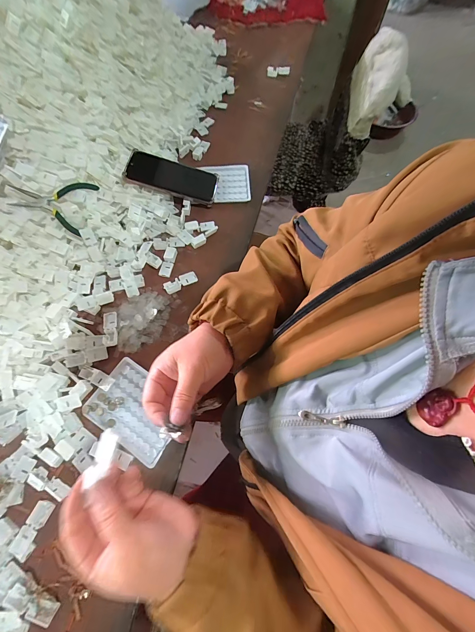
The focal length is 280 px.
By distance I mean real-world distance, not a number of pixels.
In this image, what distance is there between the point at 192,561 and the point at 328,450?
14.6cm

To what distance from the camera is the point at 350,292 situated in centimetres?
23.1

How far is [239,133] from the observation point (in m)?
0.68

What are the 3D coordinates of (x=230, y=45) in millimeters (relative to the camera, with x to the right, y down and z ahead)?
(-19, -788, 822)

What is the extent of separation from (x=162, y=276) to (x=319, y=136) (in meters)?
1.00

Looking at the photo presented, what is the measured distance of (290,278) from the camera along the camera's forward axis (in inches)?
14.26

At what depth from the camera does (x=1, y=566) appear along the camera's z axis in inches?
12.87

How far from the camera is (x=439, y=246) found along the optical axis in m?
0.18

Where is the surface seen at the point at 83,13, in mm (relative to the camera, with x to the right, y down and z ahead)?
(-292, -576, 538)

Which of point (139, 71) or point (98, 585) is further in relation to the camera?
point (139, 71)

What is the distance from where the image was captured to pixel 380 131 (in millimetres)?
1965

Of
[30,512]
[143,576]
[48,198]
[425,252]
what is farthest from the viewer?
[48,198]

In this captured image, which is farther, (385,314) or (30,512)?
(30,512)

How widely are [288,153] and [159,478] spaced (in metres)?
1.14

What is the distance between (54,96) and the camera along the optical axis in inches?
20.83

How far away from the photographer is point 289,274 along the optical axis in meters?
0.36

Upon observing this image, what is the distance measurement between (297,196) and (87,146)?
704 millimetres

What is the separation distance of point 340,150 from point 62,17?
0.73 m

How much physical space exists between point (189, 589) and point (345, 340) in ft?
0.77

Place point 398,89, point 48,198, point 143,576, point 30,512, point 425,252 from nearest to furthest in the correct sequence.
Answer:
point 425,252 → point 143,576 → point 30,512 → point 48,198 → point 398,89

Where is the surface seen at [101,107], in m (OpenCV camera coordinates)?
(-0.255, -0.392, 0.531)

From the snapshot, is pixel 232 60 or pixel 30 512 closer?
pixel 30 512

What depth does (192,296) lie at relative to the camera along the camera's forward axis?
1.578 ft
